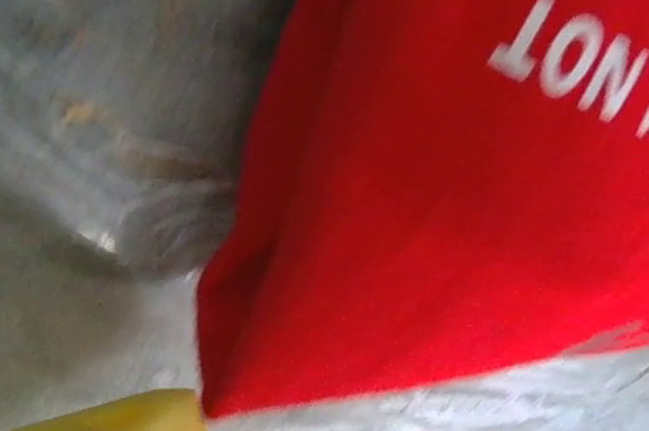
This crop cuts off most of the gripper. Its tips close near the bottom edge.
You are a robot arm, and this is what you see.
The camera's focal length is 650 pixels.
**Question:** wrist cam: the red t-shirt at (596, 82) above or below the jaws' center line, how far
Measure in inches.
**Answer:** The red t-shirt at (596, 82) is 1.8 in up.

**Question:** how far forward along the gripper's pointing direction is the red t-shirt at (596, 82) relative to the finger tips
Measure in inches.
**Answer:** 0.5 in.

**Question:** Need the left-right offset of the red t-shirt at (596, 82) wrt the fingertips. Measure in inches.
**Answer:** Approximately 0.8 in right.

